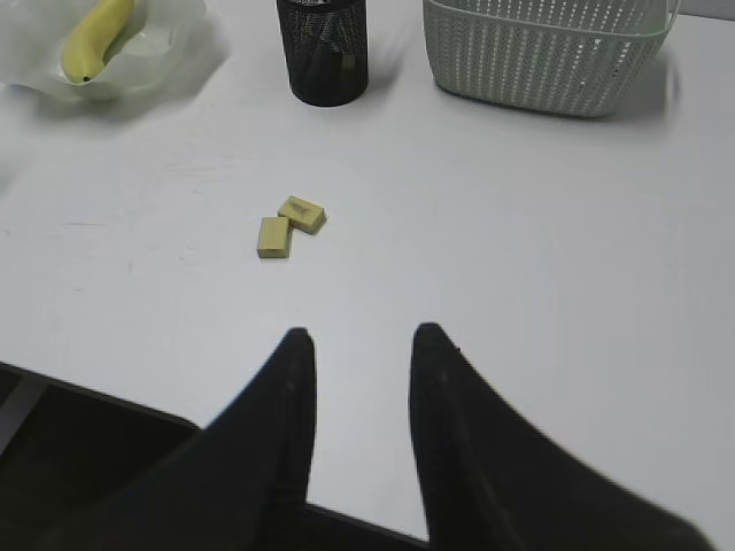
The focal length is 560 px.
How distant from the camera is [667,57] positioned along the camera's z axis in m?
0.526

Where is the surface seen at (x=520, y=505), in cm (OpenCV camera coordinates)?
(1.6, 2.7, 6.2)

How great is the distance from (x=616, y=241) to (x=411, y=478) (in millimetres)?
218

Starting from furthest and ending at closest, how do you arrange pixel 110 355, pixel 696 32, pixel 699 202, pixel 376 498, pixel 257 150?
pixel 696 32
pixel 257 150
pixel 699 202
pixel 110 355
pixel 376 498

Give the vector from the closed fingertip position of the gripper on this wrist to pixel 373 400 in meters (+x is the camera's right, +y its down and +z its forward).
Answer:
(0.003, 0.061, 0.212)

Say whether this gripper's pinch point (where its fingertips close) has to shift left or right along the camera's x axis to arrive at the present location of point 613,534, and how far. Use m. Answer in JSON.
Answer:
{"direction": "right", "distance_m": 0.025}

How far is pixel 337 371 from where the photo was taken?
0.346m

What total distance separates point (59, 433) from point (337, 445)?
1015mm

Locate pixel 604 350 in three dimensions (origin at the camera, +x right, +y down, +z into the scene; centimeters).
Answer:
(14.4, 5.9, 34.7)

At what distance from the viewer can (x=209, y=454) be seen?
74 mm

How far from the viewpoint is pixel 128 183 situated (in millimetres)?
456

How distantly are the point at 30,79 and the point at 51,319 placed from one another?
0.258 m

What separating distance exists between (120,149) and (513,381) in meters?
0.370

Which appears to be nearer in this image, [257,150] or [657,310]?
[657,310]

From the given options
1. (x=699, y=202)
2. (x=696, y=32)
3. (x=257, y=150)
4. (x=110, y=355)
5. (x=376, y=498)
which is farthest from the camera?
(x=696, y=32)

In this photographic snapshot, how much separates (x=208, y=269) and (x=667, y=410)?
303 millimetres

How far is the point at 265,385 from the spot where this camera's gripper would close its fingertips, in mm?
33

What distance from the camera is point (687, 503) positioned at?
0.294m

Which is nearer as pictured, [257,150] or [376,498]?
[376,498]

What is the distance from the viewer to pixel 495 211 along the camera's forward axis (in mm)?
419

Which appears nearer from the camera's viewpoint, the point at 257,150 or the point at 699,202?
the point at 699,202

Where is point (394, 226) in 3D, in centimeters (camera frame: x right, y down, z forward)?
(1.8, -2.1, 41.5)

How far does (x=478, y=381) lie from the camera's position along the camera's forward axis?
9.4 cm

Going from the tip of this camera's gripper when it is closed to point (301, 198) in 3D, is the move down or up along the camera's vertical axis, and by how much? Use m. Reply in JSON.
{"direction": "up", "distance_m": 0.070}

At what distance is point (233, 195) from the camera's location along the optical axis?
442 millimetres

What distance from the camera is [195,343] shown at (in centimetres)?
36.3
